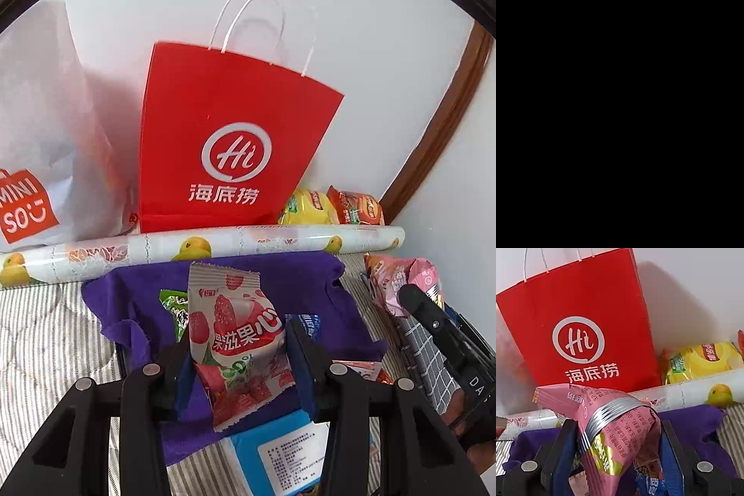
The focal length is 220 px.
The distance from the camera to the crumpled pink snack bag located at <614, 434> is ninety-three millimetres.
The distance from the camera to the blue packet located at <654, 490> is two hundred thirty-three millimetres.
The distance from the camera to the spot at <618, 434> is ninety-three millimetres.
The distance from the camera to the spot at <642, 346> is three hundred thirty-seven millimetres.
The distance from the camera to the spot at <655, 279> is four hundred one millimetres.
